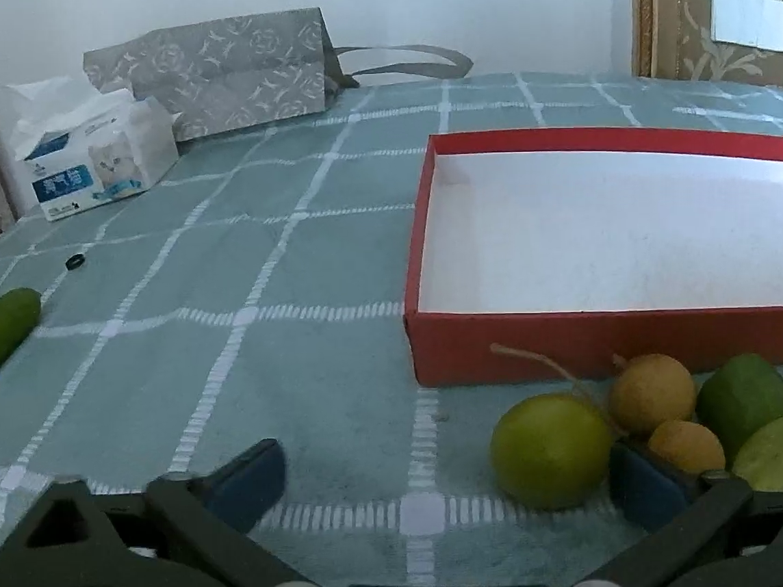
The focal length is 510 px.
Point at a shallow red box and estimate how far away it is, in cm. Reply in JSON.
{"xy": [580, 247], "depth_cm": 25.2}
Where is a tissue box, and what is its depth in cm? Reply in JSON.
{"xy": [120, 151], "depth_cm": 36.0}
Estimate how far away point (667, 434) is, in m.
0.13
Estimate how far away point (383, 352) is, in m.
0.21
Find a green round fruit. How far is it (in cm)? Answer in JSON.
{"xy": [549, 445], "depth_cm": 13.1}
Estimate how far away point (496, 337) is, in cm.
16.8
